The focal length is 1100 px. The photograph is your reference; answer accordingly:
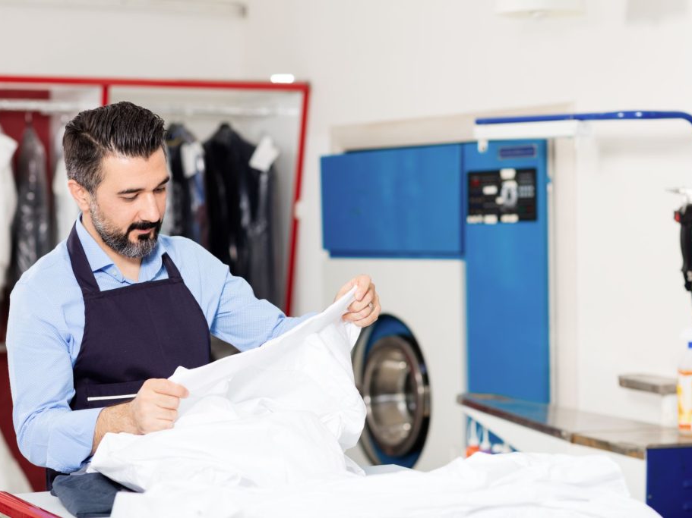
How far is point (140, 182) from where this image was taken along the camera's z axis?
7.19ft

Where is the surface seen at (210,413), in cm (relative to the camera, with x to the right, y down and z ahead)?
(-24, 27, 194)

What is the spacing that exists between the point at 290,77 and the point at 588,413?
261cm

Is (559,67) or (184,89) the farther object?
(184,89)

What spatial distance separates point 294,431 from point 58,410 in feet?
1.49

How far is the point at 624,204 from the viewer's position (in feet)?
12.0

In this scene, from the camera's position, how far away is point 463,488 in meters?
1.78

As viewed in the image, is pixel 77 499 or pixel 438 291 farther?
pixel 438 291

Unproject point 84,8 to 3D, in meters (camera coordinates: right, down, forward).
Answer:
(-1.43, -1.37, 6.01)

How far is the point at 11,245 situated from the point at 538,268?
2.56 metres

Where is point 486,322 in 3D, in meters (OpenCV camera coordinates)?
(0.53, 0.24, 4.17)

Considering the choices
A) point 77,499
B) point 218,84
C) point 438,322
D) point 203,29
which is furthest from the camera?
point 203,29

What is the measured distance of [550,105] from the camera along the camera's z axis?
3958mm

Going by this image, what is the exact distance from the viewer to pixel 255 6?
6303mm

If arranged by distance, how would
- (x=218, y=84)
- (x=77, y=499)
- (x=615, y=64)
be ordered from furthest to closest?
(x=218, y=84)
(x=615, y=64)
(x=77, y=499)

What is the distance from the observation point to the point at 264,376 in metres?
2.13

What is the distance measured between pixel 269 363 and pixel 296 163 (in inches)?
137

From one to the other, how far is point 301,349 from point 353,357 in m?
2.88

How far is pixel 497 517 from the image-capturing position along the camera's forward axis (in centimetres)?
178

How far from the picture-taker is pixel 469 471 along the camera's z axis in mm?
1801

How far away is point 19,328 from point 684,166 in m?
2.17

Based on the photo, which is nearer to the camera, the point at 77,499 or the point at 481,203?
the point at 77,499

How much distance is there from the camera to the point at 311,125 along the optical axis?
5545 mm
